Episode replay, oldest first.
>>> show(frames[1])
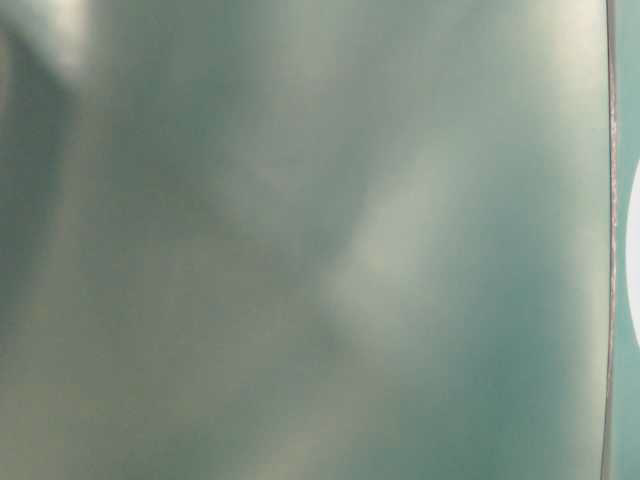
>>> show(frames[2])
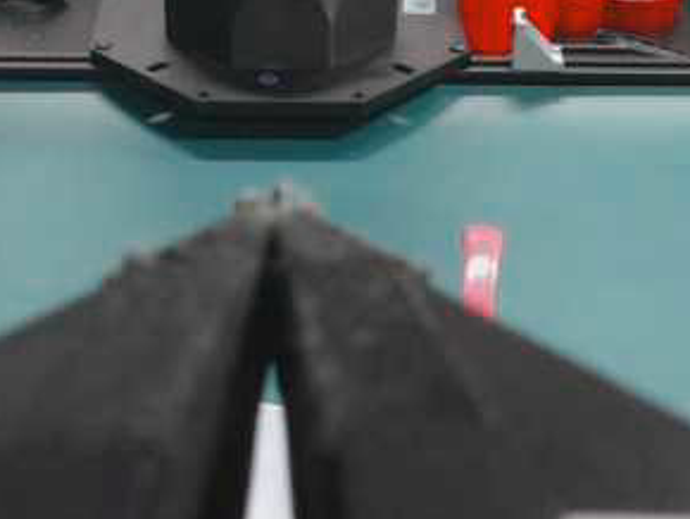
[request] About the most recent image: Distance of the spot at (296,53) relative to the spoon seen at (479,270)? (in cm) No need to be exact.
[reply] 18 centimeters
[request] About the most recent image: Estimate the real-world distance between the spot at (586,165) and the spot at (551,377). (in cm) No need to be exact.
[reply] 71 centimeters
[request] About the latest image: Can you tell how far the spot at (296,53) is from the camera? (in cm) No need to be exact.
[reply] 78 centimeters
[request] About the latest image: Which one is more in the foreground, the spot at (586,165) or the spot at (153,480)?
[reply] The spot at (153,480)
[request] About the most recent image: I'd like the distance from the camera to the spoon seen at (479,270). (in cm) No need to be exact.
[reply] 67 centimeters
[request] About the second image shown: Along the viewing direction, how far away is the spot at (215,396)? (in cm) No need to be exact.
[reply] 8 centimeters
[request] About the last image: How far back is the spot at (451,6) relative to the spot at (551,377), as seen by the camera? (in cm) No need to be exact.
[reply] 83 centimeters
